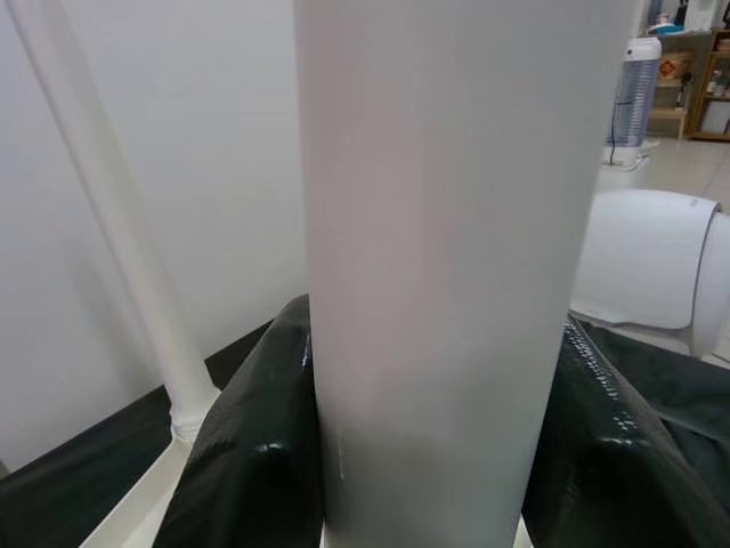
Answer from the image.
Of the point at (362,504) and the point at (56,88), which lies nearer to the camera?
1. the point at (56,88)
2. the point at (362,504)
2.
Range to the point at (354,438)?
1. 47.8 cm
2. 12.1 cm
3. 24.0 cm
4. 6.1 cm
4.
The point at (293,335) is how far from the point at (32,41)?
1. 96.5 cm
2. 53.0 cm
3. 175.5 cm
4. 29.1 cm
4.
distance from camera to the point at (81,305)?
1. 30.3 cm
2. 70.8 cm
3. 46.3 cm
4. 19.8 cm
3.
